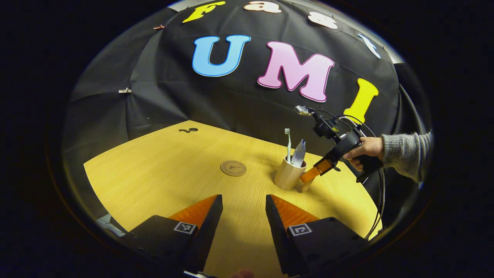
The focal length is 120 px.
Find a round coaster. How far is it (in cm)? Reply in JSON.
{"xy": [232, 167], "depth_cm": 42.1}
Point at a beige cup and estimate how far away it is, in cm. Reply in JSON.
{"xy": [288, 174], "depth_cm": 34.6}
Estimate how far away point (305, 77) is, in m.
0.470
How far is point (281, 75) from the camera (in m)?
0.494
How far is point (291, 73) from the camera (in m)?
0.476
